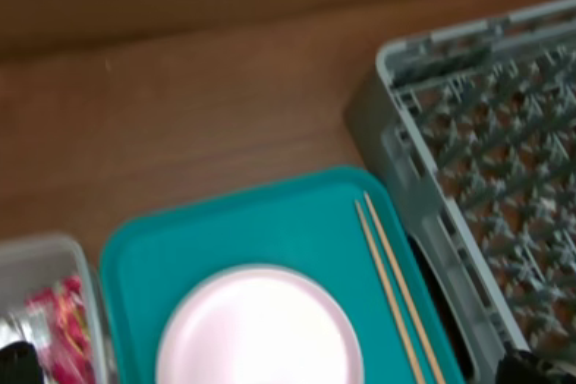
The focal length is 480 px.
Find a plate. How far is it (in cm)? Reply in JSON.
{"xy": [258, 362], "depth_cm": 44.2}
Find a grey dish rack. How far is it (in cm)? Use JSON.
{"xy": [541, 116], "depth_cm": 55.9}
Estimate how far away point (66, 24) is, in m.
0.506
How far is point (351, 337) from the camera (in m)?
0.445
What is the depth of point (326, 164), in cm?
52.8
